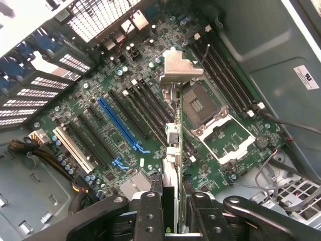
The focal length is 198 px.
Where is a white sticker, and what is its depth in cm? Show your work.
Position in the image: (305, 76)
Endpoints: (298, 66), (313, 88)
Size in the image = sqrt((313 - 298)^2 + (88 - 66)^2) = 27 px
Actual size: about 3.0 cm
Depth = focal length * actual size / size in the image = 198 * 3.0 / 27 = 22.0 cm
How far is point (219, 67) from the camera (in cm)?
31.3
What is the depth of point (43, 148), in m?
0.30
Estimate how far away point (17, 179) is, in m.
0.24
